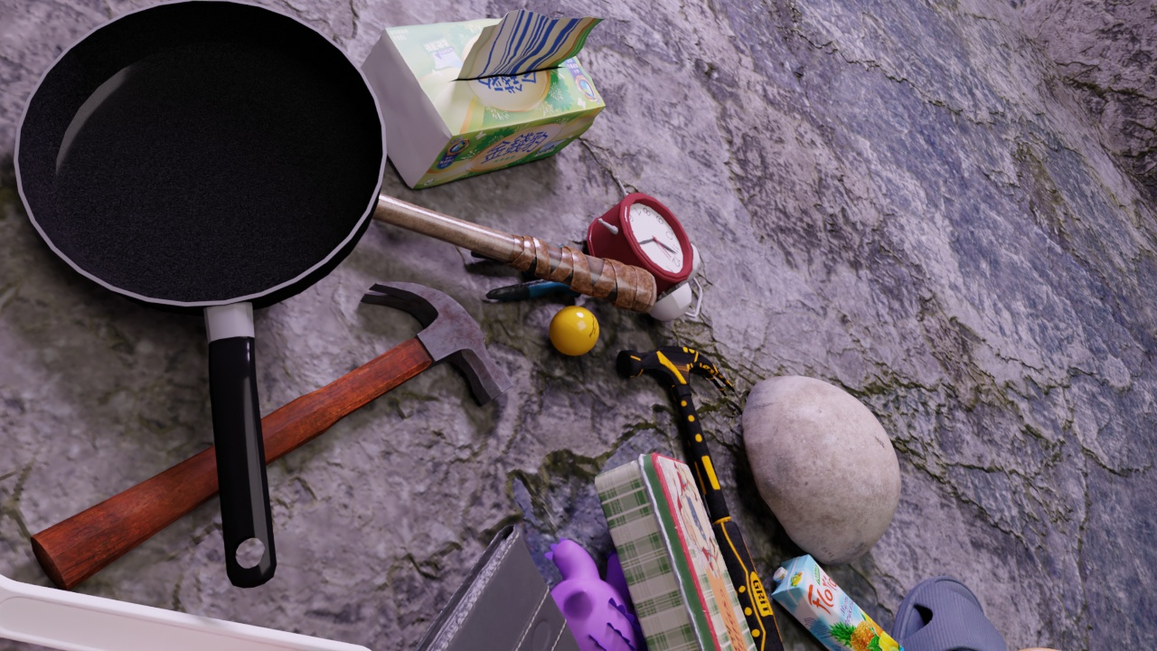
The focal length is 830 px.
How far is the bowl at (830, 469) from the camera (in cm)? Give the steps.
Endpoints: (820, 379), (820, 562)
Actual span ~ 16.3 cm
Span in pixels = 562 - 379 = 183 px
Depth = focal length * actual span / span in pixels = 830 * 16.3 / 183 = 73.9 cm
